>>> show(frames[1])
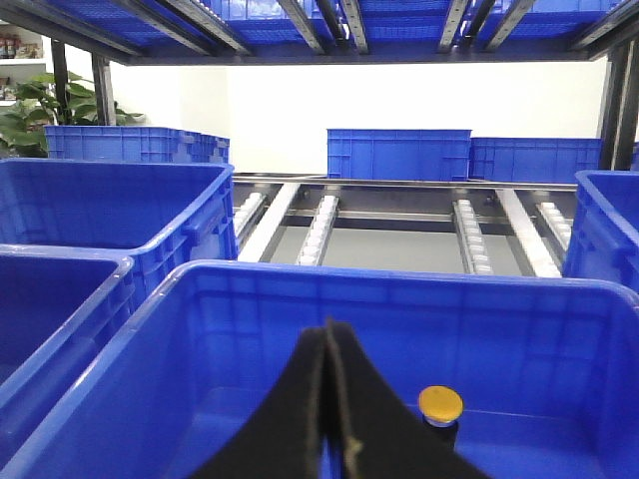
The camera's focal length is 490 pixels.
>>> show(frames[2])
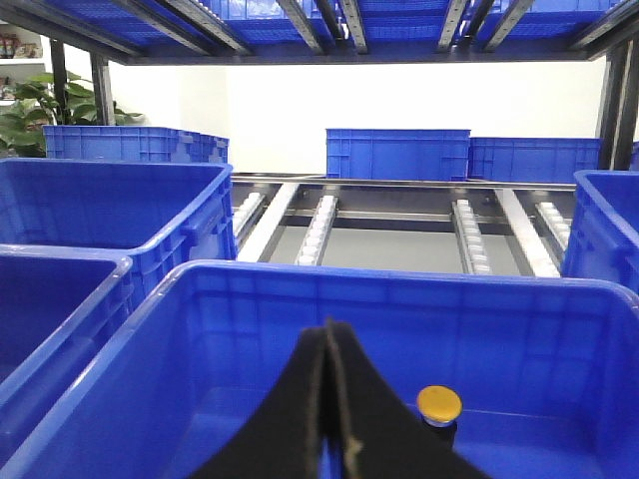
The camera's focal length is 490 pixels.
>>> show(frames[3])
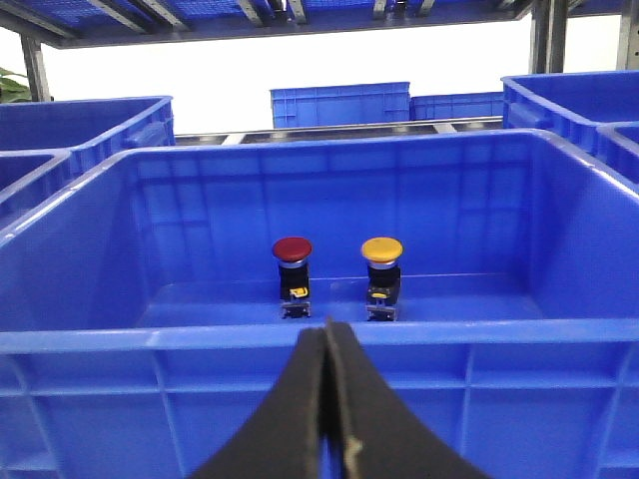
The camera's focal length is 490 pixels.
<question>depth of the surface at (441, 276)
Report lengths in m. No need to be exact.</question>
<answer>Somewhere near 0.55 metres.</answer>
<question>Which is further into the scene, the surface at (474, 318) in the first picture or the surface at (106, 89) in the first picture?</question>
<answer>That's the surface at (106, 89) in the first picture.</answer>
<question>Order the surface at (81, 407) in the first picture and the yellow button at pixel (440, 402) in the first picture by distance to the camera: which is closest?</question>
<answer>Going with the surface at (81, 407) in the first picture.</answer>
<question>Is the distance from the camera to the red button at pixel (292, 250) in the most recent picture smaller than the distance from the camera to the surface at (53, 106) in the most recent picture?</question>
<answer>yes</answer>
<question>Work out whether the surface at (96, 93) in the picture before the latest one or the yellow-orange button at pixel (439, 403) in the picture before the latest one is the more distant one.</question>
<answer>I think the surface at (96, 93) in the picture before the latest one.</answer>
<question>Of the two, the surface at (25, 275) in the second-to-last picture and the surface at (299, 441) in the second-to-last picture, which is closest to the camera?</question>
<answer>That's the surface at (299, 441) in the second-to-last picture.</answer>
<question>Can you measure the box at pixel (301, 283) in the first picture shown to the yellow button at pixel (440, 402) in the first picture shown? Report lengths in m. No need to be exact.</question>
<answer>That's roughly 0.17 metres.</answer>
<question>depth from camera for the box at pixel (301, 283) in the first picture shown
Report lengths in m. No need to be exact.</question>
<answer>Approximately 0.49 metres.</answer>
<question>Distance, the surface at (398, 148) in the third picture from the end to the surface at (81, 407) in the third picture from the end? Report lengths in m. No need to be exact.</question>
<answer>Just about 1.29 metres.</answer>
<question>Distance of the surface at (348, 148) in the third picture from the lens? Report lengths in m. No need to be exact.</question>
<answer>About 0.49 metres.</answer>
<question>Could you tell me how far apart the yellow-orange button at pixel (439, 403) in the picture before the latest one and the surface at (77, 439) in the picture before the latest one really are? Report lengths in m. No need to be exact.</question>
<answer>Straight line: 0.29 metres.</answer>
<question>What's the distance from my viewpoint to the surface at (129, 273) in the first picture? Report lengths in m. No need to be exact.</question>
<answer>It's roughly 0.50 metres from the lens.</answer>
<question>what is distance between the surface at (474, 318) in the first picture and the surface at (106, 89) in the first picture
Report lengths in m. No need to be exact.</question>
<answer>It's about 2.15 metres.</answer>
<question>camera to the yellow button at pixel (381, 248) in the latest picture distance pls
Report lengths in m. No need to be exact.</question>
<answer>Estimated at 0.46 metres.</answer>
